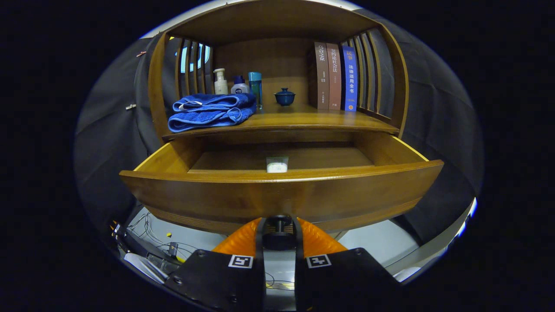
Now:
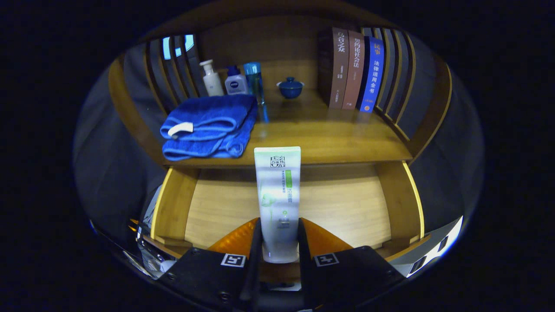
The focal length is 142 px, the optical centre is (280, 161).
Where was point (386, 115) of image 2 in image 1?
[368, 109]
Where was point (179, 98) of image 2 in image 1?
[192, 94]
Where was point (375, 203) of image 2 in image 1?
hidden
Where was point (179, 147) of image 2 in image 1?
[185, 117]
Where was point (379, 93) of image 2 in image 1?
[358, 94]
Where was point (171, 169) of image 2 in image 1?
[169, 143]
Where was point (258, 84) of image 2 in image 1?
[258, 90]
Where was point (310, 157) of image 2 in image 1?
[302, 125]
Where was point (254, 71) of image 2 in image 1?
[256, 78]
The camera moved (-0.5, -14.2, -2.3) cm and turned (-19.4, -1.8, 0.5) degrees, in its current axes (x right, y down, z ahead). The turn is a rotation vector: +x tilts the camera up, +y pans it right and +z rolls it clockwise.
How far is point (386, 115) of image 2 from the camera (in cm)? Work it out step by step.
In image 1: (368, 109)
Lens distortion: too large to triangulate
Depth by eye ≈ 27.2 cm
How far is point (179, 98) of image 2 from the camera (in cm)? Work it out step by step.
In image 1: (192, 94)
Lens distortion: too large to triangulate
Depth by eye ≈ 25.6 cm
